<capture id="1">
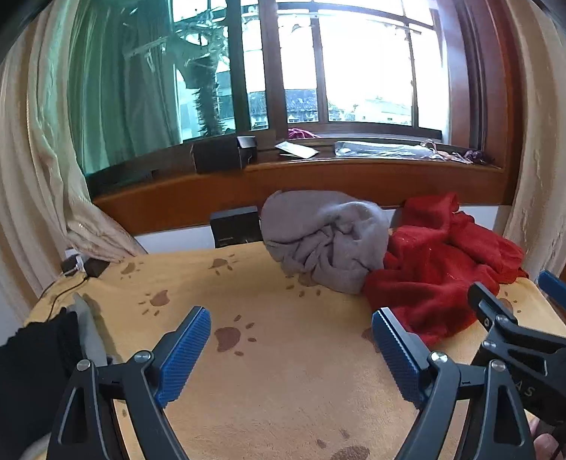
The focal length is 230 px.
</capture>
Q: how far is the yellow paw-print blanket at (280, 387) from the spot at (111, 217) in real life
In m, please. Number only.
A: 0.518
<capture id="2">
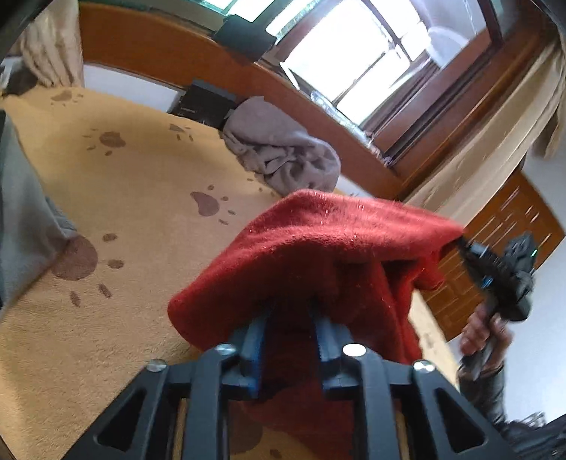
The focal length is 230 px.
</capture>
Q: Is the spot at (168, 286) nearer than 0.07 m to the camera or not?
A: no
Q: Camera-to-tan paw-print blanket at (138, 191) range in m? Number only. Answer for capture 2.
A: 0.201
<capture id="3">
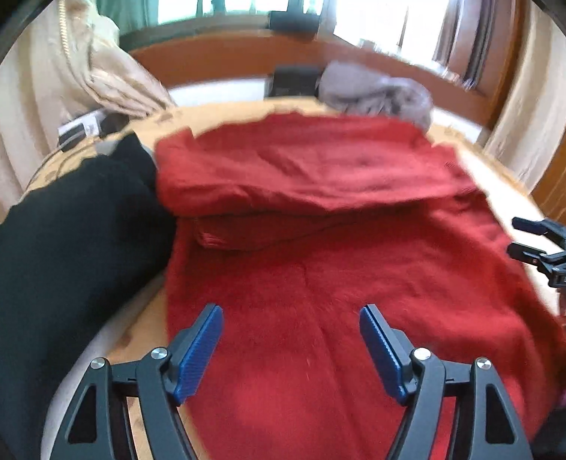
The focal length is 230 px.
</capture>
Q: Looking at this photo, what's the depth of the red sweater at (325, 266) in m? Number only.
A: 0.168
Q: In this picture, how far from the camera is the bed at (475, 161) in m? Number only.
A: 0.406
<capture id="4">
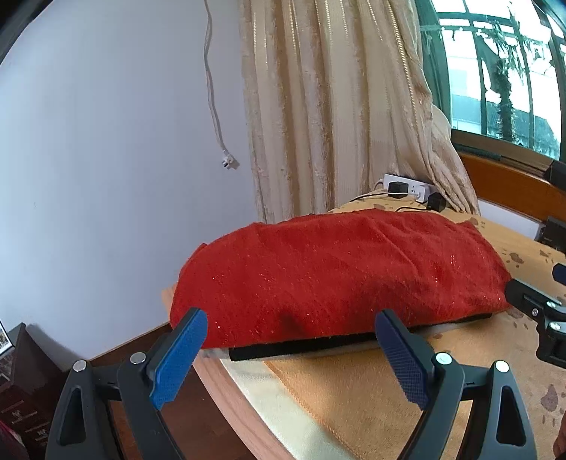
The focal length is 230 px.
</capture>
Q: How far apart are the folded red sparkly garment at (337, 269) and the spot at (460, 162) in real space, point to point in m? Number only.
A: 0.521
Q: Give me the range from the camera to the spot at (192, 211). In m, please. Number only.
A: 1.023
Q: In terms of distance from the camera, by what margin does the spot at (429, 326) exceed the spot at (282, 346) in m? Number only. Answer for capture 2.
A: 0.355
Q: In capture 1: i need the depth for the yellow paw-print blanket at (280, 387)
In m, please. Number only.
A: 0.208
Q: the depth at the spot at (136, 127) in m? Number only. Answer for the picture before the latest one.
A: 0.358
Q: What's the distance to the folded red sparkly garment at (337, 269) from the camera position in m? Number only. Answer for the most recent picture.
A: 0.249
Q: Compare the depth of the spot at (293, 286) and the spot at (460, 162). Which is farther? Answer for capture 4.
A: spot at (460, 162)
